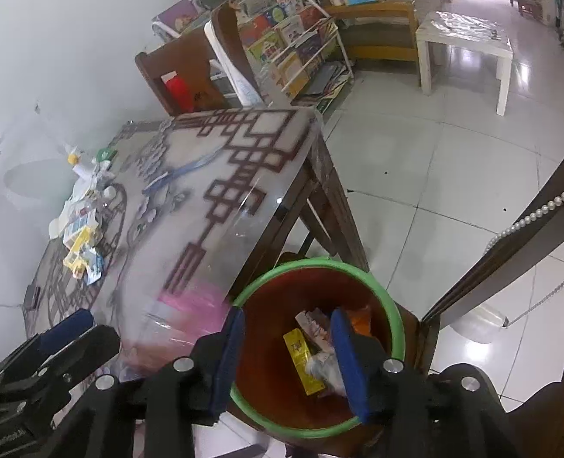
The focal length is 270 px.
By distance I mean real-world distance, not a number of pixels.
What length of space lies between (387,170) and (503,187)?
1.910 feet

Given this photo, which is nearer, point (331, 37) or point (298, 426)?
point (298, 426)

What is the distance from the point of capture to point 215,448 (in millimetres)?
841

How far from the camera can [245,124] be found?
460mm

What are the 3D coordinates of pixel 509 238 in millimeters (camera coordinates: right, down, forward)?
(184, 3, 160)

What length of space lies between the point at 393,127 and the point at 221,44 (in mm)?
1173

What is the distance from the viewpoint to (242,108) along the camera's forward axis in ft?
1.628

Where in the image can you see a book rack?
(294, 42)

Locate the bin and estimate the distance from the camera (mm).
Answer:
(394, 317), 280 mm

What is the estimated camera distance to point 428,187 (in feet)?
3.486

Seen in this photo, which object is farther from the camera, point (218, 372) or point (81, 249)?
point (81, 249)

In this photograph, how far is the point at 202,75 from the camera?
54.7cm

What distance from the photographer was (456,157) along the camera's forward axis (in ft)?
3.506

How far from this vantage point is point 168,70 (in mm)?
577

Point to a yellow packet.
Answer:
(303, 359)

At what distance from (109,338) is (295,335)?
0.418m

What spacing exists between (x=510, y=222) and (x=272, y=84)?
1.050 meters

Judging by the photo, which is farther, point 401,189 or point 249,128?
point 401,189

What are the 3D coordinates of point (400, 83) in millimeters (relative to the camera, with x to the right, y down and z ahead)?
(773, -984, 1473)

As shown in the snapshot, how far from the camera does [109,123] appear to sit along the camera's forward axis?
0.876m
